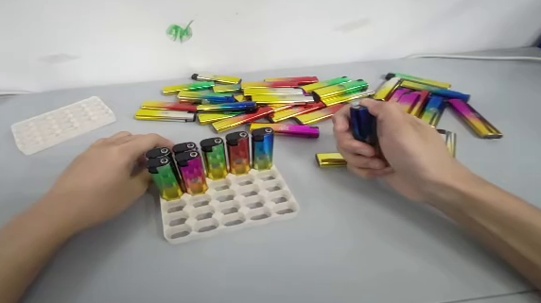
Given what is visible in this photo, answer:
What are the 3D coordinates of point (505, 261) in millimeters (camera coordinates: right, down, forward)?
(162, 96, 283)

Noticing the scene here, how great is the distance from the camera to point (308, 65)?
49.3 centimetres

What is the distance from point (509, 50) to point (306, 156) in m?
0.500

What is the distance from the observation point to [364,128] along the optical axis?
27.9 centimetres

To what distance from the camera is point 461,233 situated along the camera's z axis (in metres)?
0.291

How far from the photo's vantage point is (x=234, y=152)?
30.2 centimetres

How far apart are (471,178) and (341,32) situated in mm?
329

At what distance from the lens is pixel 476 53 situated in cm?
55.7

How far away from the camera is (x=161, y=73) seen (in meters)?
0.443

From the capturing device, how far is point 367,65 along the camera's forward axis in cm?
52.5

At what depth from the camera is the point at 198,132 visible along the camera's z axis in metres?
0.362

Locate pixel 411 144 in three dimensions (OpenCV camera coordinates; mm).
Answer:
(100, -10, 246)

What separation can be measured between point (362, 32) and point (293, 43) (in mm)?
114

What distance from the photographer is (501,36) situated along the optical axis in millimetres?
539

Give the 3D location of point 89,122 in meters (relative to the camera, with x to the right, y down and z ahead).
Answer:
(-0.234, -0.046, 0.360)
